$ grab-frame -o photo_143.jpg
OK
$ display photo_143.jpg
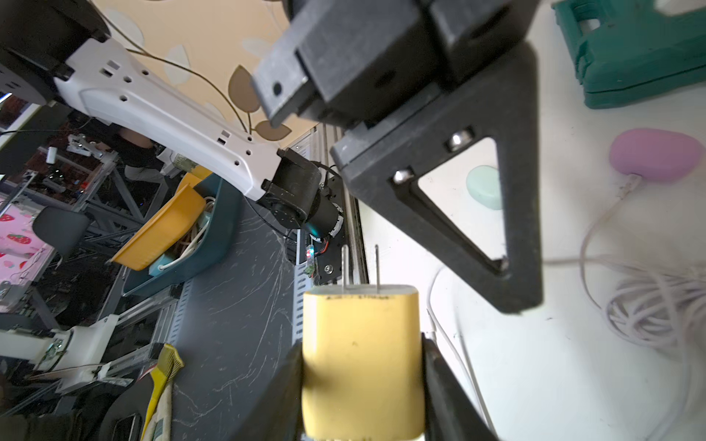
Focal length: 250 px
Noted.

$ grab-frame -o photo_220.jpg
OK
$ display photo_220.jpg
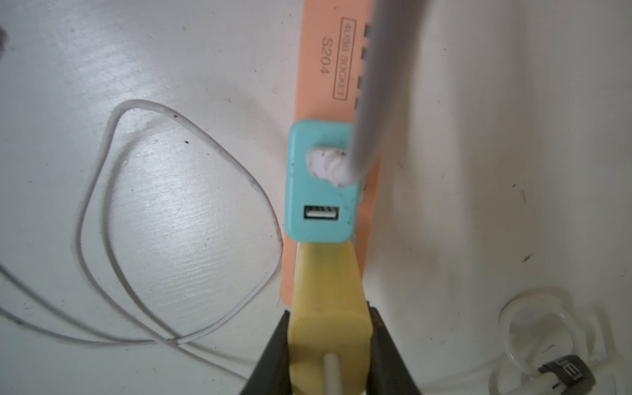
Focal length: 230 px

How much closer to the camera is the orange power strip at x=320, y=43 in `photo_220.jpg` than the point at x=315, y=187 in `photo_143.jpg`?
24.7 centimetres
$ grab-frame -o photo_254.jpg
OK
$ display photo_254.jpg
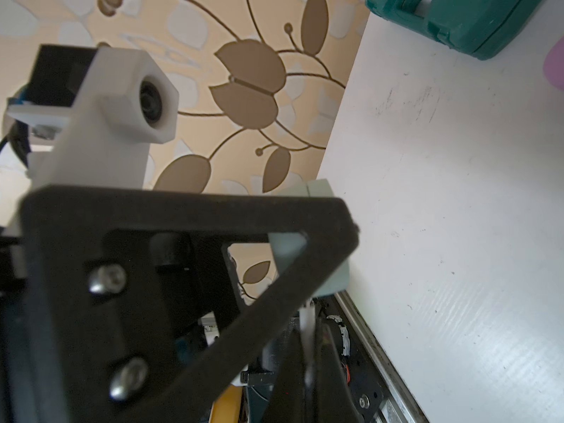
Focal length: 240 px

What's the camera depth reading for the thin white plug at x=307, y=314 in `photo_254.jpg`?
8.6 centimetres
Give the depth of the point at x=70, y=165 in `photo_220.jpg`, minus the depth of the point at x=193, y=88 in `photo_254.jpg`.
-31.5 centimetres
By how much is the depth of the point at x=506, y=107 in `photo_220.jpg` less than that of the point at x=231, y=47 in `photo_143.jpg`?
33.4 centimetres
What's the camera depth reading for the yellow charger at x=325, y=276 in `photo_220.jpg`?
8.8 centimetres
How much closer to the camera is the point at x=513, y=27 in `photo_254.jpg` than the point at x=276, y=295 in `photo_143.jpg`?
23.8 centimetres
